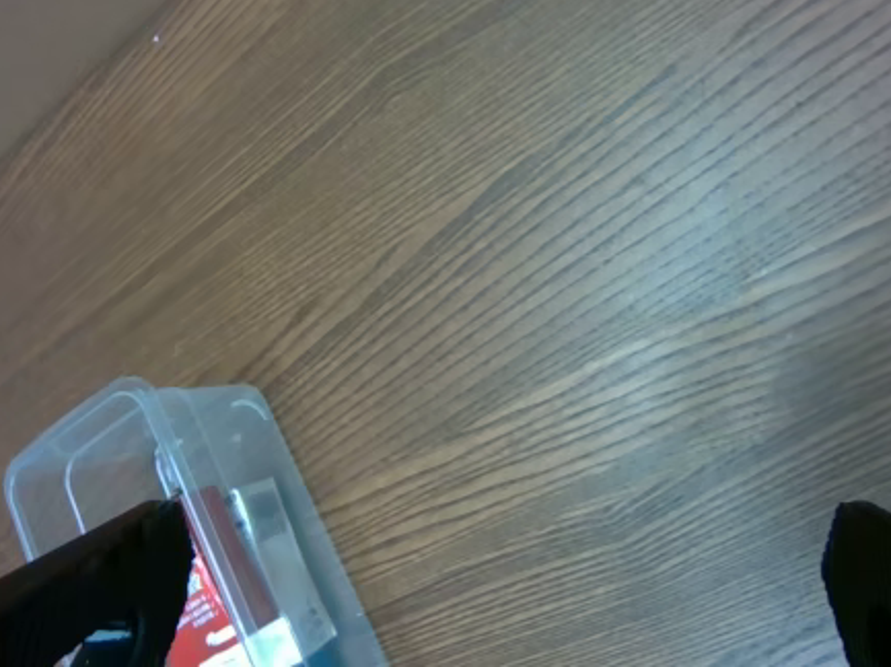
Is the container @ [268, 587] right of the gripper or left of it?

left

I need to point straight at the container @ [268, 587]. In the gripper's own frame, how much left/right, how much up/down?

left by 0.129m; down by 0.232m

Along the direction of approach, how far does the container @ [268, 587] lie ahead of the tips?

approx. 0.196m

